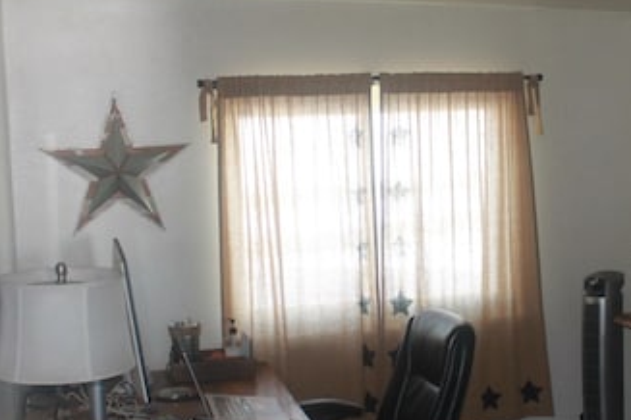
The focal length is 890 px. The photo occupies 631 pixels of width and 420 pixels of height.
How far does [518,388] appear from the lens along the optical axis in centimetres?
430

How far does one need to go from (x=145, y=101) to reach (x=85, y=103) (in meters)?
0.25

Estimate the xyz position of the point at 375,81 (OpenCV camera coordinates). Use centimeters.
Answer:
(28, -60, 413)

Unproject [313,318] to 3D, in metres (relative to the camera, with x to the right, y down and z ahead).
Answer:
(-0.01, 0.50, 4.07)

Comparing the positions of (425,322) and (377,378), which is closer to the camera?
(425,322)

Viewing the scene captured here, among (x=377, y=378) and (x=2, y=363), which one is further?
(x=377, y=378)

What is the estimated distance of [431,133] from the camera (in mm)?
4162

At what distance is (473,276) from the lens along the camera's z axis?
14.0 ft

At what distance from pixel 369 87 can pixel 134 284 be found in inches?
53.8

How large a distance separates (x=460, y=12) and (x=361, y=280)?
4.52ft

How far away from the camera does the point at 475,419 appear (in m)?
4.26

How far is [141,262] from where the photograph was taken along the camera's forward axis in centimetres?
399

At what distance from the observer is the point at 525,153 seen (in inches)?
167

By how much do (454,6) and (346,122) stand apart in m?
0.81

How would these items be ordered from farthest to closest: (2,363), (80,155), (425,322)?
1. (80,155)
2. (425,322)
3. (2,363)

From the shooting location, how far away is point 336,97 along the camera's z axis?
13.3ft

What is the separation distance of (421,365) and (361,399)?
0.93 metres

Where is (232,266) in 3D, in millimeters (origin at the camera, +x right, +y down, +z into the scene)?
(-360, 250, 3975)

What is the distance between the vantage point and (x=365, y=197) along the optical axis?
4.11m

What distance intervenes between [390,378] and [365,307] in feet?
1.37

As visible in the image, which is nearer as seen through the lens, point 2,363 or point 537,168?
point 2,363

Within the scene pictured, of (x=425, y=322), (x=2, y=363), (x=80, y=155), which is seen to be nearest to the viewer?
(x=2, y=363)

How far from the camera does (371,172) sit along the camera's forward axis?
410 centimetres
